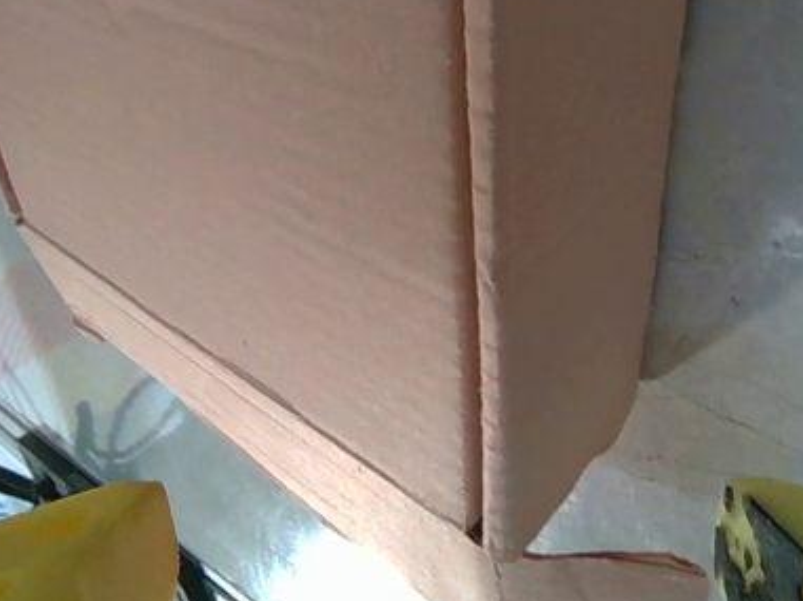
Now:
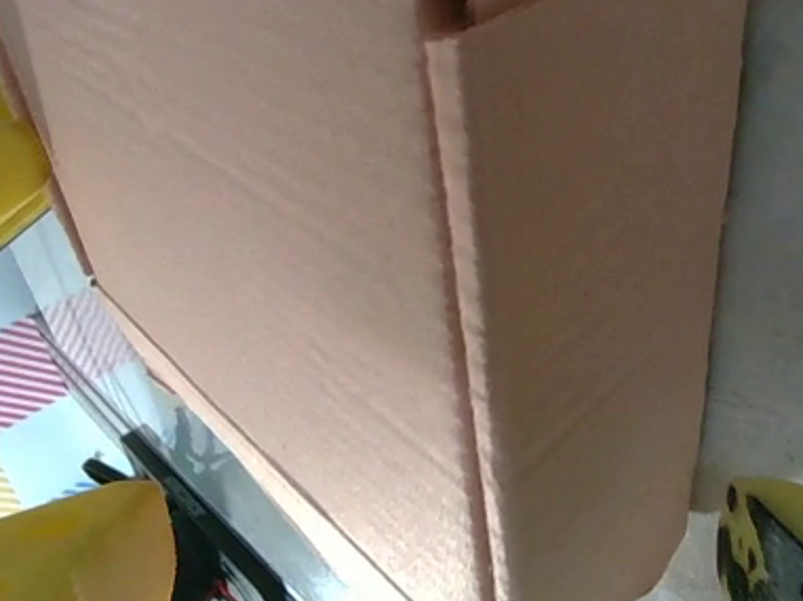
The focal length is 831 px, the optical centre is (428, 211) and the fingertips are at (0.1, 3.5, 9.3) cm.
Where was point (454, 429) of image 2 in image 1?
[449, 245]
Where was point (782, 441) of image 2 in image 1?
[728, 288]
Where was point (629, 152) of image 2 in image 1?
out of view
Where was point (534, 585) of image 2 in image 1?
[521, 409]
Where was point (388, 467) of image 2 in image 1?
[369, 319]
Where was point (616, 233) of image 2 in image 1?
[602, 48]
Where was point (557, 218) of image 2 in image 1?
[562, 13]
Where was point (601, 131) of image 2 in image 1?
out of view
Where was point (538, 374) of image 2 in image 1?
[538, 170]
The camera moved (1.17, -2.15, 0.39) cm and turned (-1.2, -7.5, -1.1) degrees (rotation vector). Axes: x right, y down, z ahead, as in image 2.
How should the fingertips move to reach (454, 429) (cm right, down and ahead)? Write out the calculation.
In image 1: (449, 245)
Lens distortion: small
With the camera's turn undone = (449, 245) rotated by (1.2, 7.5, 1.1) degrees = (558, 229)
Disparity in y = 229 − 429 = -200 px
Pixels from centre = 229 − 211 = 18 px
Depth = (focal length × move down − pixels from centre × move ahead) / disparity = (831 × (-2.15) − 18 × 0.39) / (-200) = (-1786.65 − 7.02) / (-200) = -1793.67 / (-200) = 9.0 cm
Right of the camera = (x − centre x) × depth / focal length = (454 − 428) × 9.0 / 831 = 0.3 cm
Down from the camera = (y − centre y) × depth / focal length = (429 − 211) × 9.0 / 831 = 2.4 cm
Offset = (right, down, depth) − fingertips = (0.3, 2.4, 9.0) − (0.1, 3.5, 9.3) = (0.2, -1.1, -0.3) cm
Would closing now pinch that exact spot? maybe
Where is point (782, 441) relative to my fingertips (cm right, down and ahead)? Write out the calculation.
In image 1: (728, 288)
Lens distortion: small
With the camera's turn undone = (728, 288) rotated by (1.2, 7.5, 1.1) degrees = (856, 282)
Disparity in y = 282 − 441 = -159 px
Pixels from centre = 282 − 211 = 71 px
Depth = (focal length × move down − pixels from centre × move ahead) / disparity = (831 × (-2.15) − 71 × 0.39) / (-159) = (-1786.65 − 27.69) / (-159) = -1814.34 / (-159) = 11.4 cm
Right of the camera = (x − centre x) × depth / focal length = (782 − 428) × 11.4 / 831 = 4.9 cm
Down from the camera = (y − centre y) × depth / focal length = (441 − 211) × 11.4 / 831 = 3.2 cm
Offset = (right, down, depth) − fingertips = (4.9, 3.2, 11.4) − (0.1, 3.5, 9.3) = (4.8, -0.3, 2.1) cm
Would closing now pinch that exact spot? no
